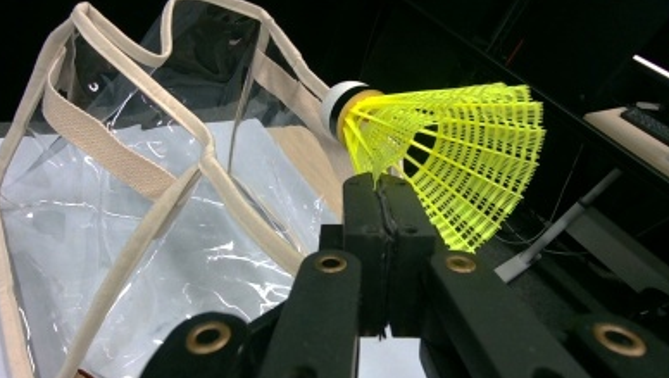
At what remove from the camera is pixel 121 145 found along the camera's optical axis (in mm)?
229

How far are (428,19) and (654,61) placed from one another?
706mm

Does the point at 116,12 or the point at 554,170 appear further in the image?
the point at 554,170

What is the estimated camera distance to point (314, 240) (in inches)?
17.18

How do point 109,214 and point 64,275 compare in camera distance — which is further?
point 109,214

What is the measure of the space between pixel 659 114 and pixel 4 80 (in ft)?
6.30

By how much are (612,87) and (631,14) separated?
8.59 inches

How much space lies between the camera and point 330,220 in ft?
1.53

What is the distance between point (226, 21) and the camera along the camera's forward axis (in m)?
0.34

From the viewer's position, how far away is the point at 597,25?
3.989ft

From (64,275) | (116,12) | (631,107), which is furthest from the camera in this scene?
(631,107)

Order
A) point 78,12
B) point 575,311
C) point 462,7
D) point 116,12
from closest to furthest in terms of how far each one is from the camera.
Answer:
point 78,12 → point 116,12 → point 462,7 → point 575,311

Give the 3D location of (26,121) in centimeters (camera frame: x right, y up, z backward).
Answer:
(-24.0, 5.2, -29.4)

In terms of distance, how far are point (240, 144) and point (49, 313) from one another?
0.961 ft

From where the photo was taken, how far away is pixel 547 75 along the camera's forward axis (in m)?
1.41

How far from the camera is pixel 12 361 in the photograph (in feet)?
0.86

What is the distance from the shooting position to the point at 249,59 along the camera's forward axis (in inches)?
14.00

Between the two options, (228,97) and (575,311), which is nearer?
(228,97)

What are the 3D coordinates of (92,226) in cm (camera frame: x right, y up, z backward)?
(-22.6, -3.5, -35.3)

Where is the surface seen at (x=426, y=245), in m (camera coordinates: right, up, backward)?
(0.019, -0.012, -0.077)

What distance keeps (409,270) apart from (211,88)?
13.69 inches

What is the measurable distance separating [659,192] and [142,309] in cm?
93.7

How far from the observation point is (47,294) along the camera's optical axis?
301mm
